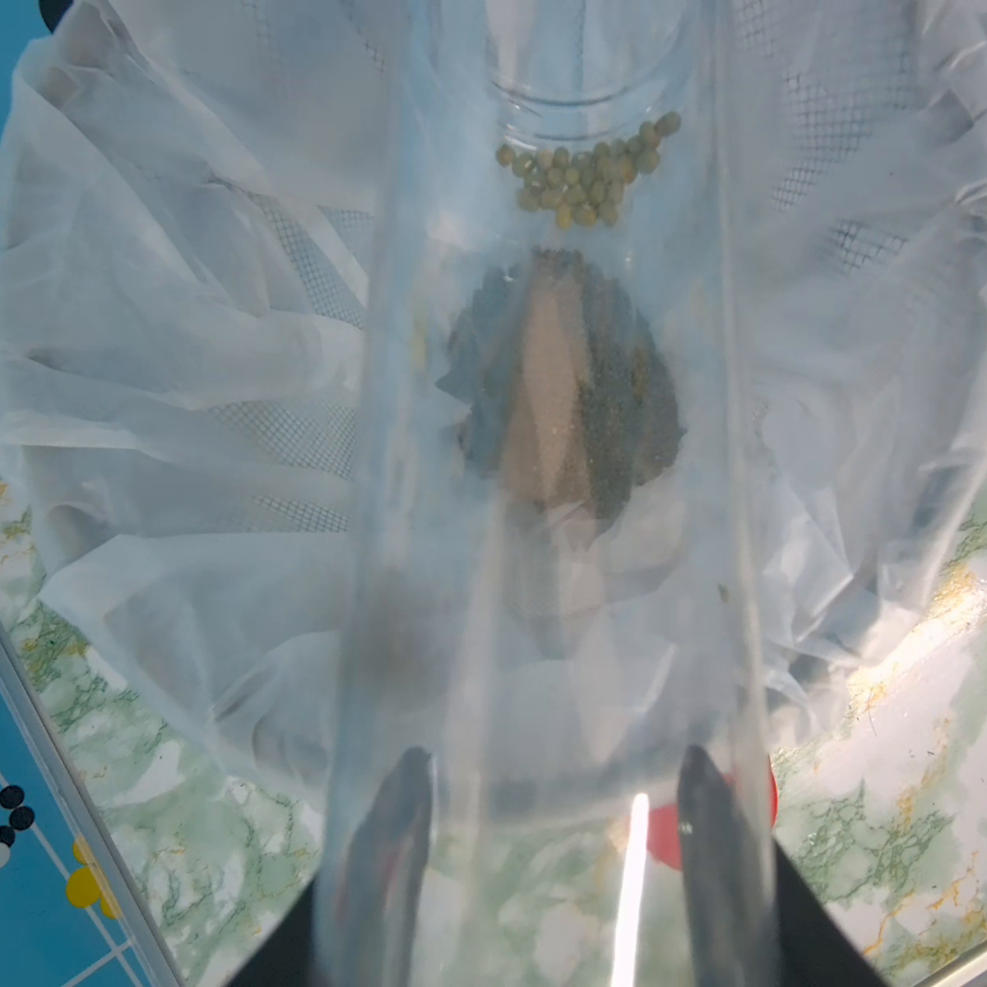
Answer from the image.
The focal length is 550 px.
<question>The gripper needs to line up with the white plastic bag at <170, 320>; what side-to-side move does that take?</question>
<answer>My estimate is 11.4 cm to the left.</answer>
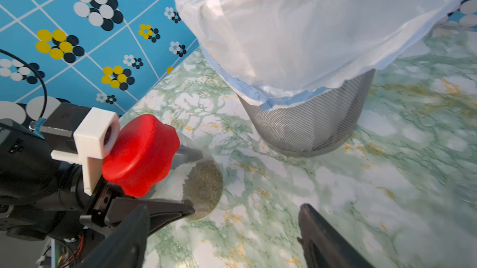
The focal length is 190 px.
<question>The gripper needs to line up with the white bag at <298, 15>; what side-to-side move does that take?</question>
<answer>My estimate is 5.2 cm to the right.</answer>
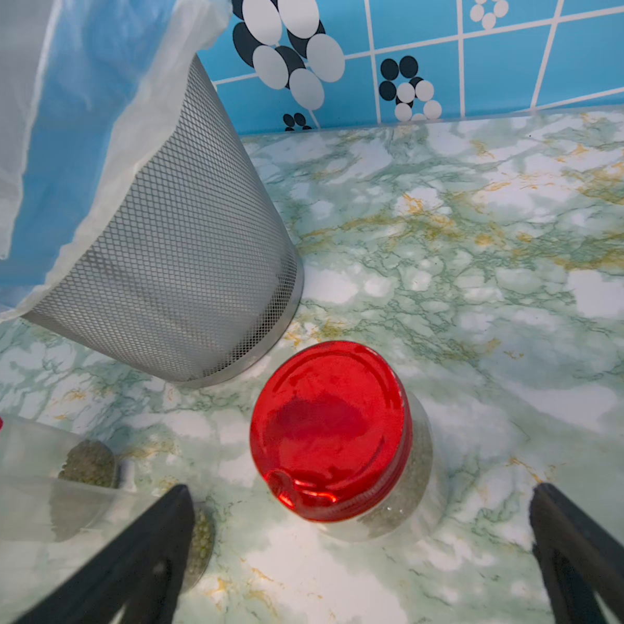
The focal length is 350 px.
<question>The gripper needs to line up with the lid at <331, 427>; what side-to-side move does that take?</question>
<answer>My estimate is 0.9 cm to the left.</answer>
